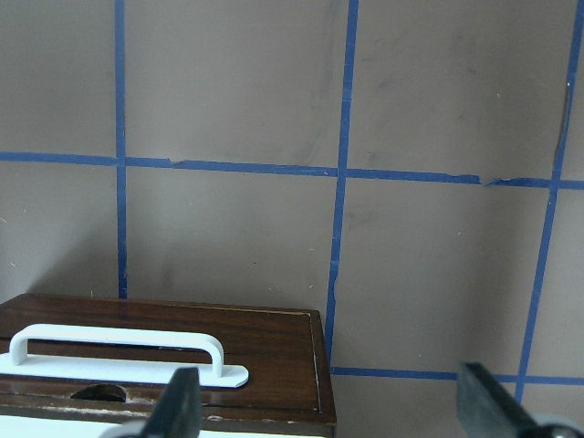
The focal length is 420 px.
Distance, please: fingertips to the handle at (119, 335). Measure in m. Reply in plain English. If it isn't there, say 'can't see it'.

0.227 m from the fingertips.

